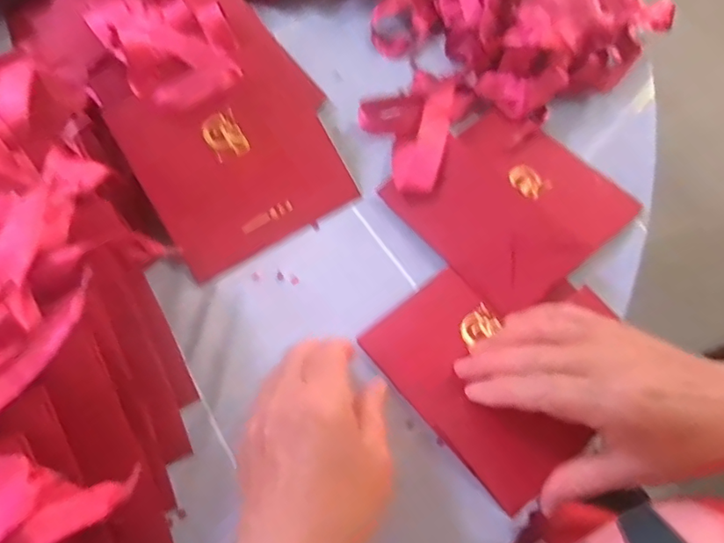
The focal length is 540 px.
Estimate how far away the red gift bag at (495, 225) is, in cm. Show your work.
Endpoints: (449, 138), (577, 268)
True span ≈ 13.3 cm
Apparent span = √((577 - 449)² + (268 - 138)²) = 182 px
Depth = focal length × true span / apparent span = 540 × 13.3 / 182 = 39.5 cm
